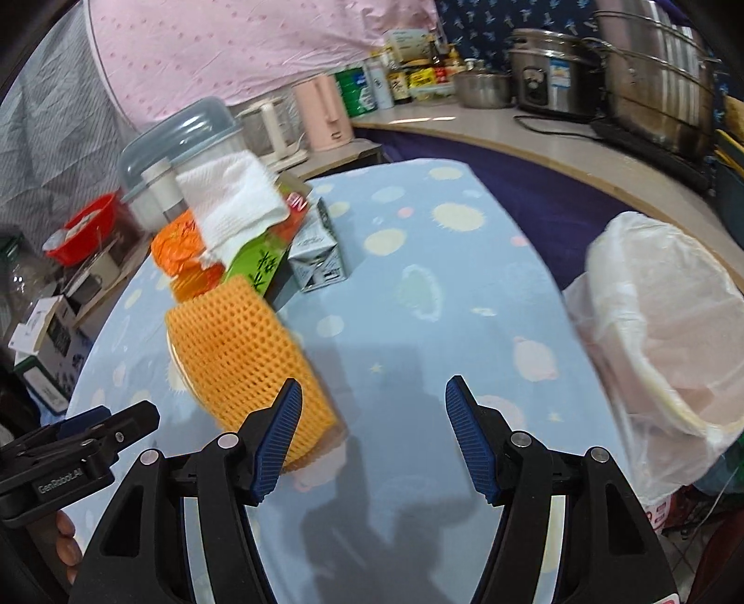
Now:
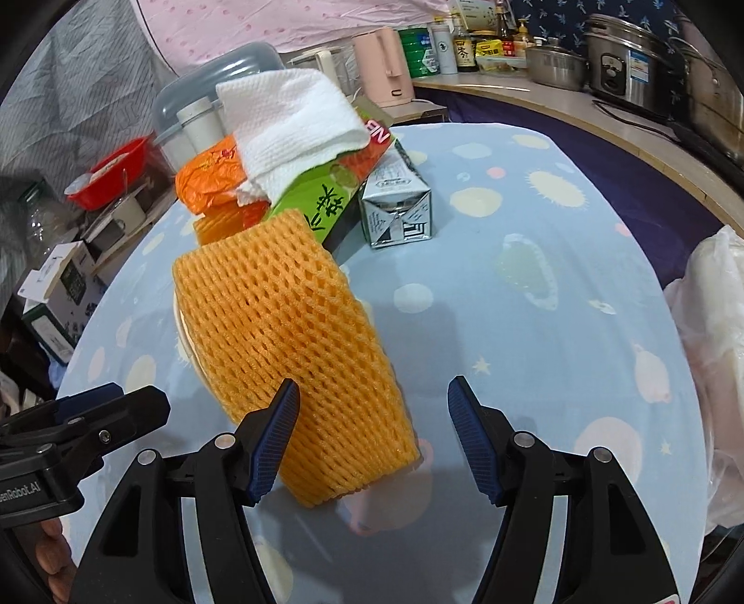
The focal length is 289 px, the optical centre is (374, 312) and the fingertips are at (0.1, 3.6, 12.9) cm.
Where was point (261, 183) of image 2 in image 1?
[217, 253]
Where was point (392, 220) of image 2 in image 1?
[314, 270]
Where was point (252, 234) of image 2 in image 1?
[215, 292]
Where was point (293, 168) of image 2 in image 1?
[238, 240]
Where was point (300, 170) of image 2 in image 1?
[243, 241]
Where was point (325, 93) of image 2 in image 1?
[255, 176]
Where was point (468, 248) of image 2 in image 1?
[373, 282]
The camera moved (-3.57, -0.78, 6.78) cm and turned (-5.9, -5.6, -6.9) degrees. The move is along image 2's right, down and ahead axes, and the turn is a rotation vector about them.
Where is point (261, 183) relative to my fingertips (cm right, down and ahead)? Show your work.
Same point in image 1: (217, 253)
Lens distortion: too large to triangulate
Estimated depth ~ 17.0 cm
Right of the camera ~ -7.6 cm
Down from the camera ~ -8.7 cm
From the fingertips = (right, down, depth) - fingertips = (-7.6, -8.7, 17.0) - (0.1, 3.6, 12.9) = (-7.7, -12.3, 4.1) cm
Would closing now pinch that exact spot? no
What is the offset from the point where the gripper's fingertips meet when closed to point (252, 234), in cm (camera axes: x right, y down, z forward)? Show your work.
Same point in image 1: (215, 292)
Lens distortion: too large to triangulate
Estimated depth ~ 12.1 cm
Right of the camera ~ -5.6 cm
Down from the camera ~ -3.6 cm
From the fingertips = (right, down, depth) - fingertips = (-5.6, -3.6, 12.1) - (0.1, 3.6, 12.9) = (-5.7, -7.2, -0.8) cm
Would closing now pinch that exact spot? no
